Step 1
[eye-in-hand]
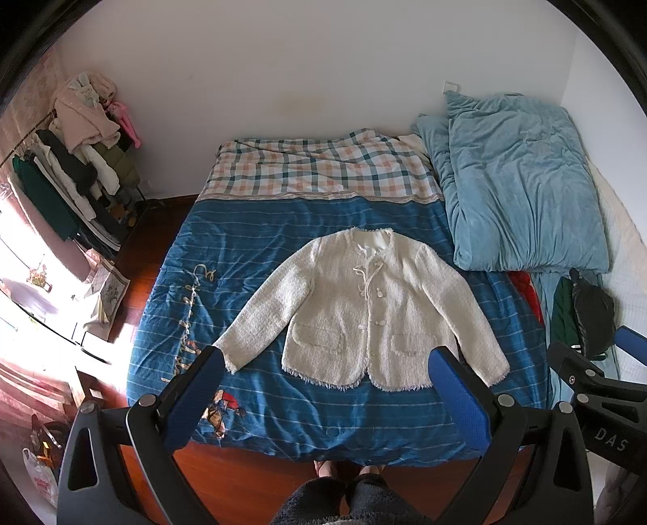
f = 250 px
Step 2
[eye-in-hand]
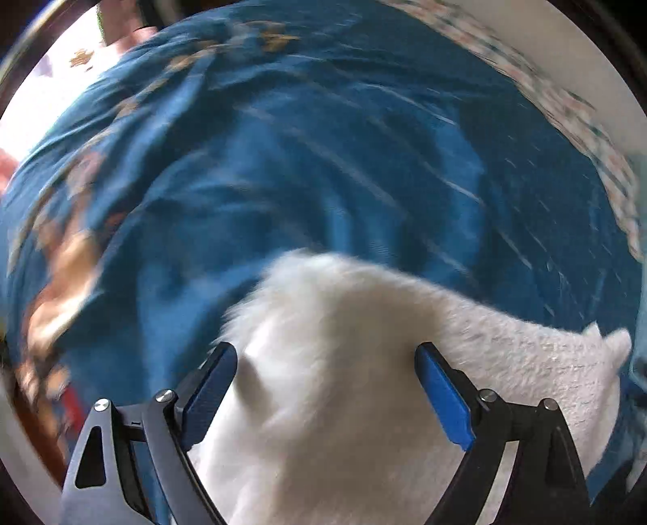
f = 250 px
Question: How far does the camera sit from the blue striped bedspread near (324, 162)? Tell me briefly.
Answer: About 5.9 in.

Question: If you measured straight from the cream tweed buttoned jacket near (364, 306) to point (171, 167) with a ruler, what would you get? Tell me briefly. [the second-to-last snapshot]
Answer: Approximately 66.0 in.

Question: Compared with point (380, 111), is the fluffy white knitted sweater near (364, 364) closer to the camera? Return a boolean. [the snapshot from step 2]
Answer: True

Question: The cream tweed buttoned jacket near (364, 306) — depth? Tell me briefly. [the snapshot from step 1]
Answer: Estimated at 28.9 in.

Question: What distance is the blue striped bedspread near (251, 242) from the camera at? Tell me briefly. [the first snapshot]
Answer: Looks like 35.3 in.

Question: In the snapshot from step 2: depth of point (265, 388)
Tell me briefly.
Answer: It's roughly 4.3 in from the lens.

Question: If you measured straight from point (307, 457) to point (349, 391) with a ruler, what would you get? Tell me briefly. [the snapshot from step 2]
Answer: Estimated: 1.6 in.

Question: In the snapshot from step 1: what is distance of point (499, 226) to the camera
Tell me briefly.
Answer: I'd say 26.6 in.

